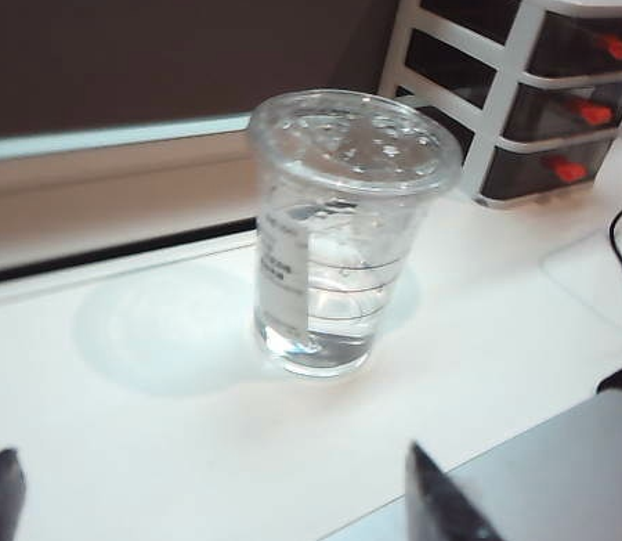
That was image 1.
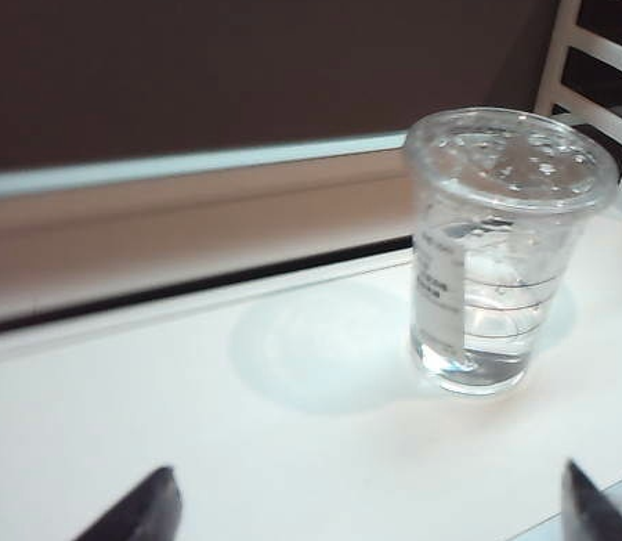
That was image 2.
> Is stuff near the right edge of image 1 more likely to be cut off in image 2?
Yes.
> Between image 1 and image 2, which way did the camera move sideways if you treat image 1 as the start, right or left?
Left.
